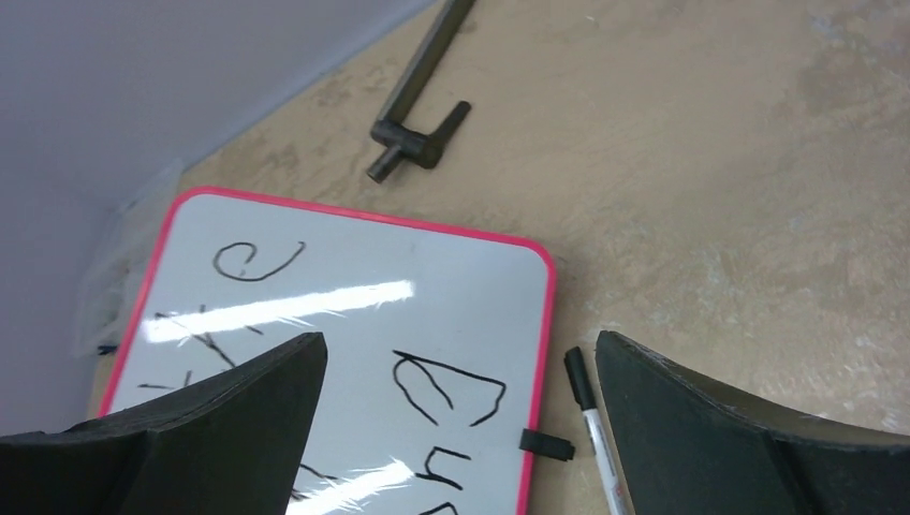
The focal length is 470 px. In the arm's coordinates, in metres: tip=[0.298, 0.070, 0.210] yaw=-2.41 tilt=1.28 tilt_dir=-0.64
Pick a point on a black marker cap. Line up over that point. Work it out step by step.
Black marker cap: at (580, 380)
Going straight down, the gripper lands at: (623, 405)
Offset right in the image ≈ -0.026 m
Offset up in the image ≈ 0.018 m
Image right, in the arm's axes = (cos(yaw), sin(yaw)) = (cos(-2.41), sin(-2.41)) = (-0.744, -0.668)
Image up, in the arm's axes = (-sin(yaw), cos(yaw)) = (0.668, -0.744)
Move = offset right × image right + offset up × image up = -0.026 × (-0.744, -0.668) + 0.018 × (0.668, -0.744) = (0.031, 0.004) m
New position = tip + move = (0.298, 0.070) + (0.031, 0.004) = (0.329, 0.074) m
Distance to move = √(0.031² + 0.004²) = 0.031 m
Already lined up (within 0.02 m)? 0.031 ≥ 0.02, so no
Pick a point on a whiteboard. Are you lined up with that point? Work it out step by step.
Whiteboard: at (425, 295)
Going straight down, the gripper lands at: (623, 405)
Offset right in the image ≈ -0.104 m
Offset up in the image ≈ 0.072 m
Image right, in the arm's axes = (cos(yaw), sin(yaw)) = (cos(-2.41), sin(-2.41)) = (-0.744, -0.668)
Image up, in the arm's axes = (-sin(yaw), cos(yaw)) = (0.668, -0.744)
Move = offset right × image right + offset up × image up = -0.104 × (-0.744, -0.668) + 0.072 × (0.668, -0.744) = (0.125, 0.016) m
New position = tip + move = (0.298, 0.070) + (0.125, 0.016) = (0.423, 0.086) m
Distance to move = √(0.125² + 0.016²) = 0.126 m
Lined up (within 0.02 m)? 0.126 ≥ 0.02, so no
